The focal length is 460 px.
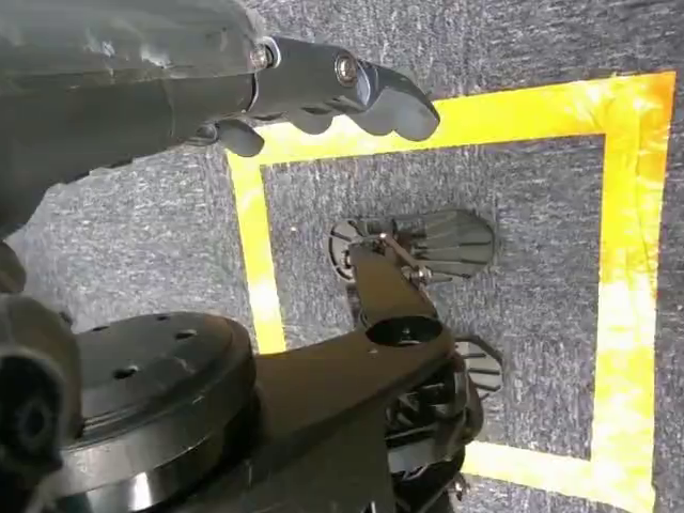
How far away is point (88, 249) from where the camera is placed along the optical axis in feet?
3.120

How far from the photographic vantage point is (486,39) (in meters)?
0.538

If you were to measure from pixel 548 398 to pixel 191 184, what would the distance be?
2.118 ft

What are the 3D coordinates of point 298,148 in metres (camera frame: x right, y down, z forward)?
(-0.065, -0.161, 0.677)

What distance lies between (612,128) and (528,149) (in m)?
0.086

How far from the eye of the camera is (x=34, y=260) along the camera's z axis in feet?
3.424

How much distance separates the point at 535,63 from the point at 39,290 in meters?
1.133

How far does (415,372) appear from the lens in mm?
231

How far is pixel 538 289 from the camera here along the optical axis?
1.928ft

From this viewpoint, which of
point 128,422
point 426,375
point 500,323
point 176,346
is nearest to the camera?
point 128,422

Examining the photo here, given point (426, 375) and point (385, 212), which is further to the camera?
point (385, 212)

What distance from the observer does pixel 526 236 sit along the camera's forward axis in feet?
1.890

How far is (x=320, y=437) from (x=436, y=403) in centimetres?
8.3

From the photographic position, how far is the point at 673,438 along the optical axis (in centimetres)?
56.9

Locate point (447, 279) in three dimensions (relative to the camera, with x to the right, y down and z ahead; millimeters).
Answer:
(141, 31, 624)

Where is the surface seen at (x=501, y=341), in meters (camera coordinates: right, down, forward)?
(0.215, 0.115, 0.625)

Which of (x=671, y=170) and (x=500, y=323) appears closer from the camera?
(x=671, y=170)

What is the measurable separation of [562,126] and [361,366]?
16.90 inches

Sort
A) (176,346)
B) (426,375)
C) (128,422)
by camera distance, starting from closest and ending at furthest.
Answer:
(128,422) < (176,346) < (426,375)

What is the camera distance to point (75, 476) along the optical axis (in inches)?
5.44

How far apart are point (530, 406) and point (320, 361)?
494 millimetres

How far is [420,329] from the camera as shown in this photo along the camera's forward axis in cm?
29.2

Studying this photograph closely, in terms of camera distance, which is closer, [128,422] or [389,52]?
[128,422]
